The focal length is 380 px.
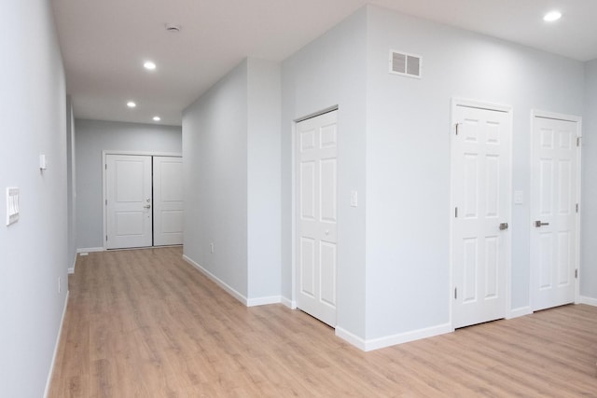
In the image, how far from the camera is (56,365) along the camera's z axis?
9.32 feet

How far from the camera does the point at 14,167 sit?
5.30ft

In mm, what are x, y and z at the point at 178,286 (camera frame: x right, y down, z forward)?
(-1637, 1198, 5258)

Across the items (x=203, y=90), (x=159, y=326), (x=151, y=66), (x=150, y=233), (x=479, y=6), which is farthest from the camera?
(x=150, y=233)

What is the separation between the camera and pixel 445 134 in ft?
11.3

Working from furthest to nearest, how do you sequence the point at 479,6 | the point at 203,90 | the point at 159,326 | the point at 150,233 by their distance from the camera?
the point at 150,233 → the point at 203,90 → the point at 159,326 → the point at 479,6

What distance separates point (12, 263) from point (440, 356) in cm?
283

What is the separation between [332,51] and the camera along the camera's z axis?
11.5 feet

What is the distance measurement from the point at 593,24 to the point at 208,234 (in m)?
5.13

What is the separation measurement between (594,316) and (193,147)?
5.93m

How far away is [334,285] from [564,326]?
224 cm

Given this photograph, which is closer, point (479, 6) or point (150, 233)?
point (479, 6)

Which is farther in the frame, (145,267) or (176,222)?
(176,222)

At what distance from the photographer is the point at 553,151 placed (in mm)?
4219

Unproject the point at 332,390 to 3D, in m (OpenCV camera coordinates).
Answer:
(0.22, 1.24, 2.50)

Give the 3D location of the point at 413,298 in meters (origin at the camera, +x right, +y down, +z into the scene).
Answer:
(0.99, 0.85, 3.30)

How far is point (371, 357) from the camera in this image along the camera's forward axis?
117 inches

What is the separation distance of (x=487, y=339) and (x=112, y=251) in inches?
295

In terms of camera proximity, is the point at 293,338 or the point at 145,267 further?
the point at 145,267

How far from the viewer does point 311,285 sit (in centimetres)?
397

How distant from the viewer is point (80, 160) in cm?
815

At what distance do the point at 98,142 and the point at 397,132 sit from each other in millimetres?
7275

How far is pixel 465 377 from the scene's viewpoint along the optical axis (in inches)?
104
